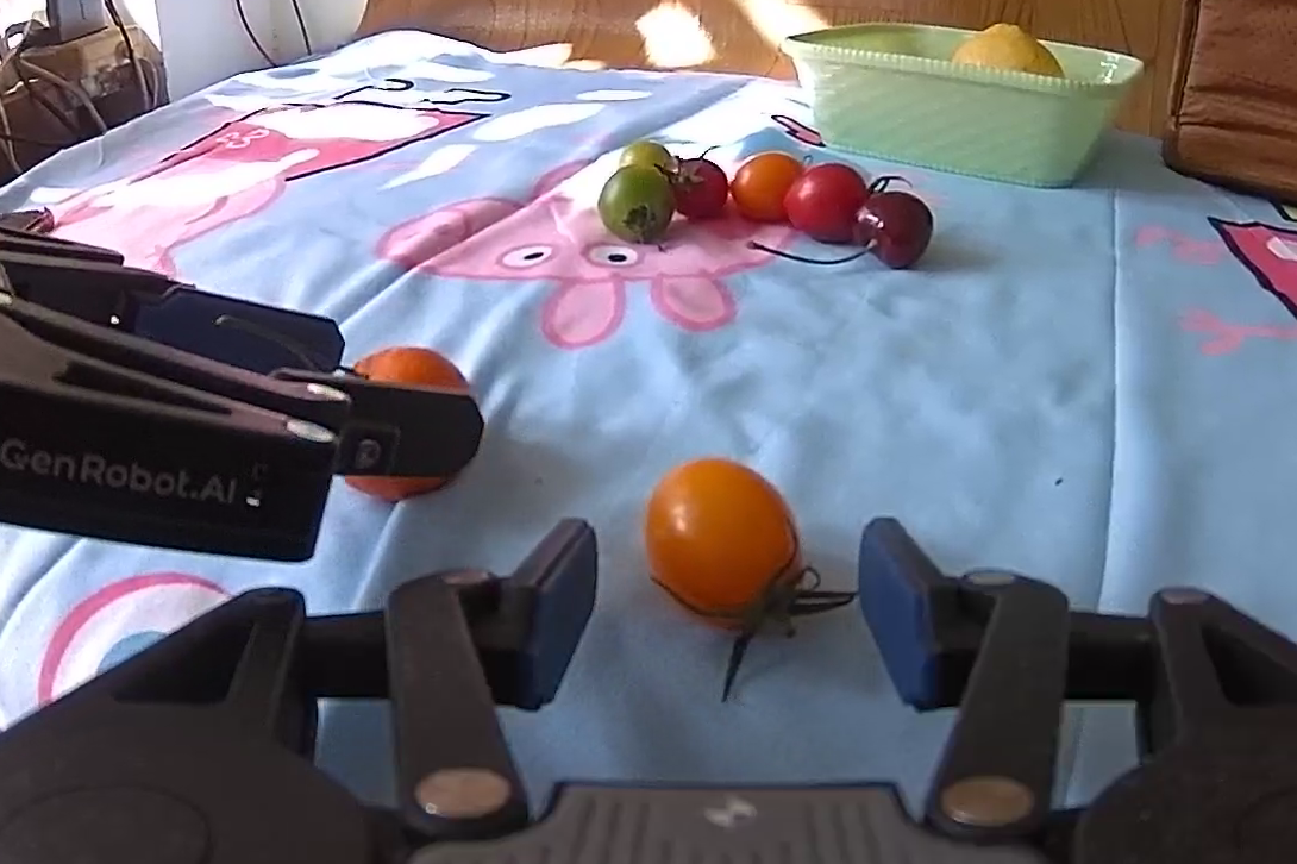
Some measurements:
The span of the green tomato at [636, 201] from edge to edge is 2.8 cm.
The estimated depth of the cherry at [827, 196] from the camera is 31.4 cm.
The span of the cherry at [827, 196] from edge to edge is 2.8 cm.
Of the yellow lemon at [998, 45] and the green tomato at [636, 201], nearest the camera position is the green tomato.
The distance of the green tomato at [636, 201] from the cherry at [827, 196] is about 6.9 cm.
